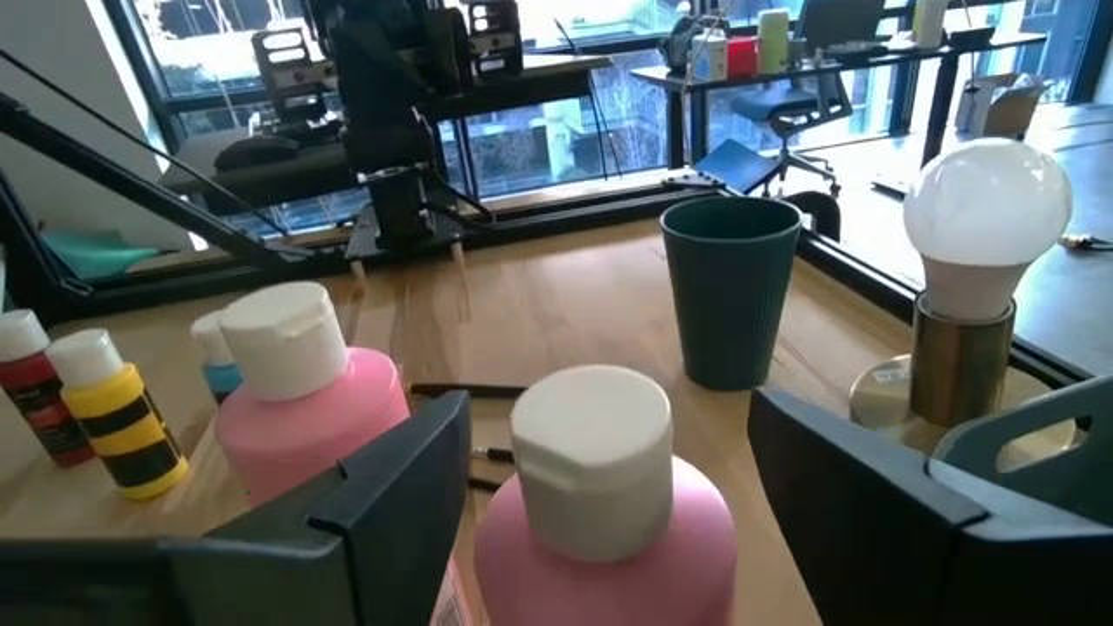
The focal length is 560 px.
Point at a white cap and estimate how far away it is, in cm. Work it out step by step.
Pixel: (588, 416)
Endpoints: (592, 366), (592, 560)
Apparent span = 560 - 366 = 194 px
Physical span ≈ 3.1 cm
Distance = focal length · physical span / apparent span = 560 · 3.1 / 194 = 8.9 cm
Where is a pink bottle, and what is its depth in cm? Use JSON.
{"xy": [604, 536], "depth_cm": 8.6}
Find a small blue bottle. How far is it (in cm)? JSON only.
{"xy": [218, 371], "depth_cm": 29.4}
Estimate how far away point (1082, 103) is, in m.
4.181
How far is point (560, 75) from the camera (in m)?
1.016
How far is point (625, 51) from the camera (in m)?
3.412
